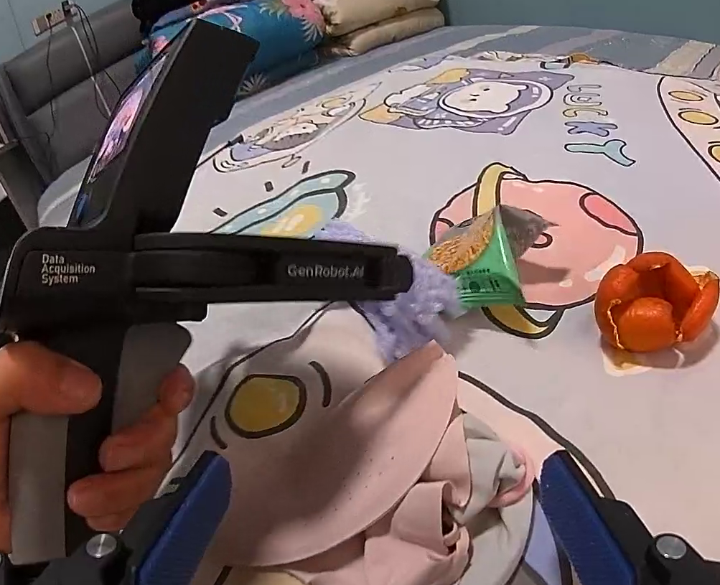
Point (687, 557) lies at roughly 5.6cm from the camera.
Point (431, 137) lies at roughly 46.0cm from the camera.
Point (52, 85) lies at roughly 130.3cm from the camera.
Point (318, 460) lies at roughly 16.5cm from the camera.
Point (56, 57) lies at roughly 127.1cm from the camera.
